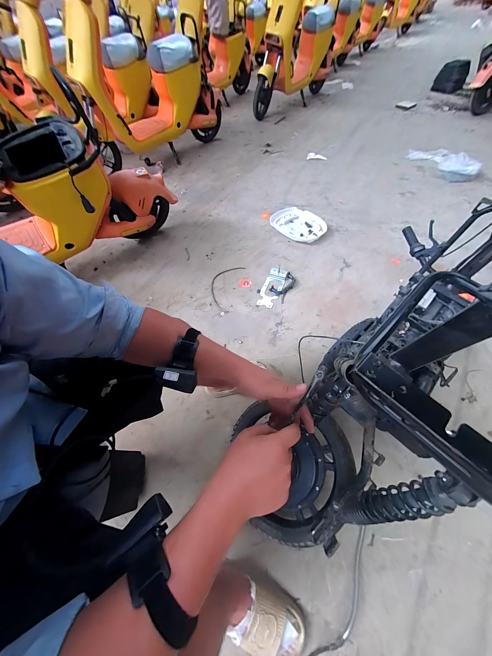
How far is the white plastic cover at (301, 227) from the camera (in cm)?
148.8
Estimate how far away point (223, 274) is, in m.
1.246
